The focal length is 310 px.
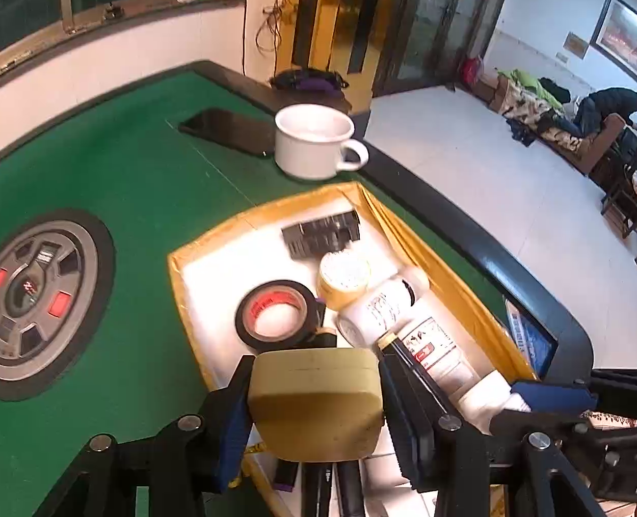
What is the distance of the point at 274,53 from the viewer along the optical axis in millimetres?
1372

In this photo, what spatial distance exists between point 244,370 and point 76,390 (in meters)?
0.187

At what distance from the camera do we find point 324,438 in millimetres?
97

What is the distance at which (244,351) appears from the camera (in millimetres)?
216

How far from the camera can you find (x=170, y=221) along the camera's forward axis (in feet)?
0.948

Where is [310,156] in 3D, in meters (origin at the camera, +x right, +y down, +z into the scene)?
(-0.008, -0.102, 0.303)

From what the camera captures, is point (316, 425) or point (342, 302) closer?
point (316, 425)

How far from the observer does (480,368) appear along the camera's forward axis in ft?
0.712

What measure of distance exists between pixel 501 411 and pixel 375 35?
173.0cm

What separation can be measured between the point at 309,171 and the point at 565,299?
173.7cm

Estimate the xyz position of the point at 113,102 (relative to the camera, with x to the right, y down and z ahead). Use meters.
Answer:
(-0.392, -0.309, 0.456)

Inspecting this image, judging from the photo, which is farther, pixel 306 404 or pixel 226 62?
pixel 226 62

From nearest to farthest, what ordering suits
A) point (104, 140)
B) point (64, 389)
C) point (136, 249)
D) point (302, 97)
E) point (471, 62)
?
point (64, 389) < point (136, 249) < point (104, 140) < point (302, 97) < point (471, 62)

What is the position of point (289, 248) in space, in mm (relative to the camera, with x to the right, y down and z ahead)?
(-25, -9, 269)

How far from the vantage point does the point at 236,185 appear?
32.9cm

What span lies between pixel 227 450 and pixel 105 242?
0.914ft

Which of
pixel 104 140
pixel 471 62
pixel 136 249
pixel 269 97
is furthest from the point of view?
pixel 471 62

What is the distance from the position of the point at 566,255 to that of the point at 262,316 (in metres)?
2.119

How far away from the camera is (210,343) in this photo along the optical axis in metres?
0.215

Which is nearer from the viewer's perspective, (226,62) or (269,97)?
(269,97)

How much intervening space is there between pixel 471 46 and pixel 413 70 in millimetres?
1363

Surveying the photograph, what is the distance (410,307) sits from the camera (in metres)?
0.227

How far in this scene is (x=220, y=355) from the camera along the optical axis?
8.34 inches
